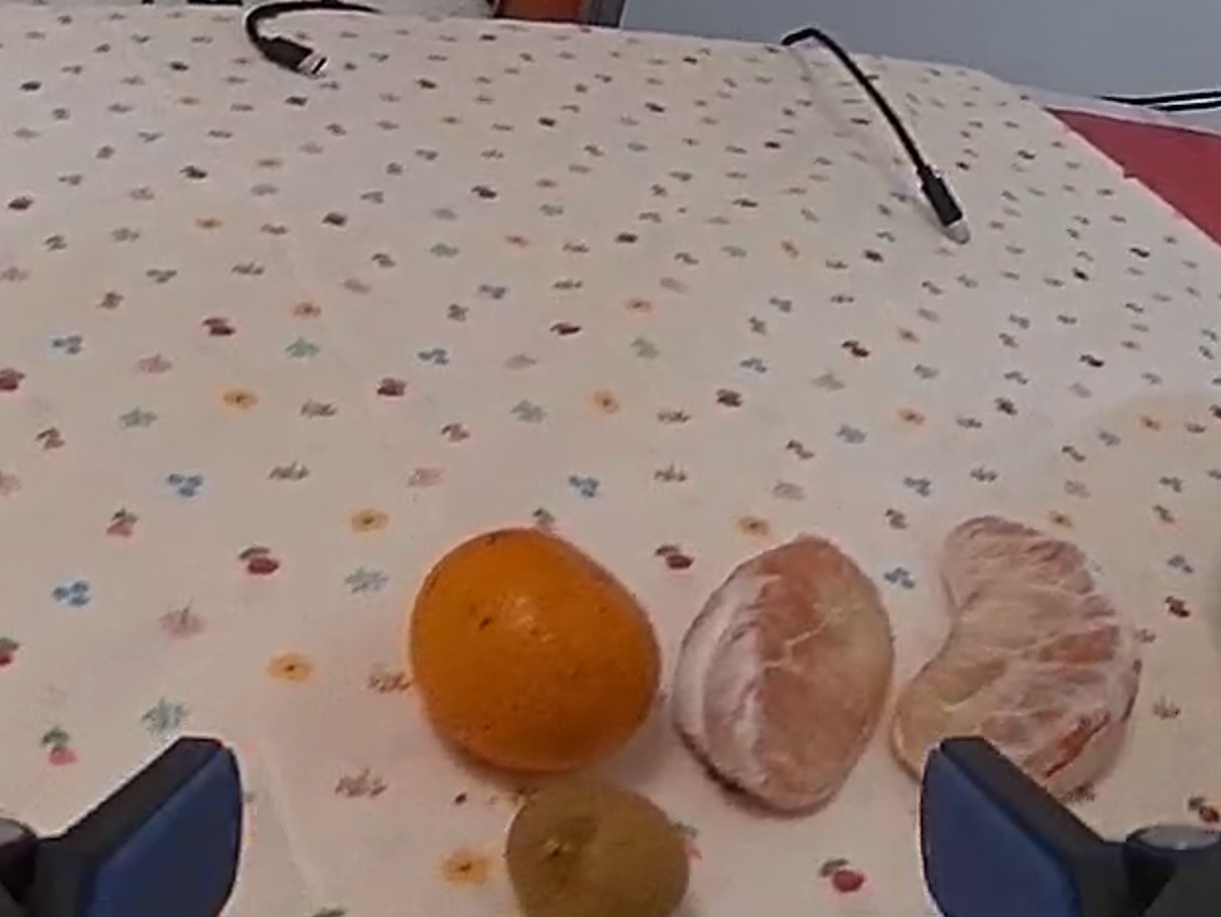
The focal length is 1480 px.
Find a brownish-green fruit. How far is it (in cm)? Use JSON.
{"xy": [599, 866], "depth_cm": 21.0}
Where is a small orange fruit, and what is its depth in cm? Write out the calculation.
Pixel: (532, 661)
Endpoints: (436, 563), (619, 746)
Span in pixels = sqrt((619 - 436)**2 + (746 - 563)**2) = 259 px
Real span ~ 4.3 cm
Depth = focal length * real span / span in pixels = 1480 * 4.3 / 259 = 24.6 cm
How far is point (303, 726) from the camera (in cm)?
24.6
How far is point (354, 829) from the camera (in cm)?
22.9
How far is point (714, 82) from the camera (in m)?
0.59
